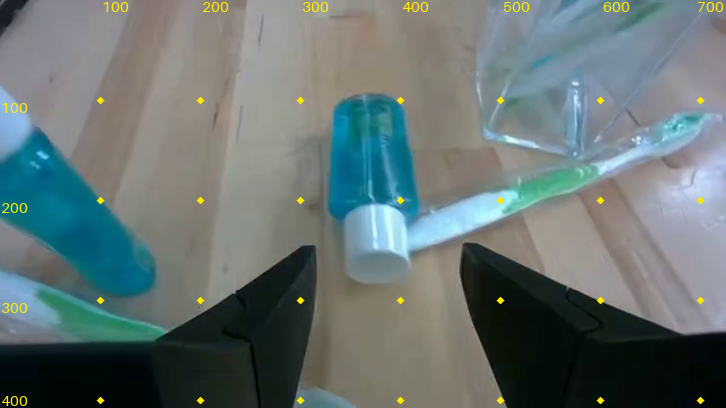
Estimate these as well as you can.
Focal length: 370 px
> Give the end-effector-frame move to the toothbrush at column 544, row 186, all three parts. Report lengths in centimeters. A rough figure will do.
8 centimeters to the right, 0 centimeters up, 7 centimeters forward.
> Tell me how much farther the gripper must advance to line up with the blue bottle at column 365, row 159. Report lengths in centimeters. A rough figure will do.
5 centimeters.
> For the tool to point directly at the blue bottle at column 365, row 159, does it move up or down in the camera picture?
Up.
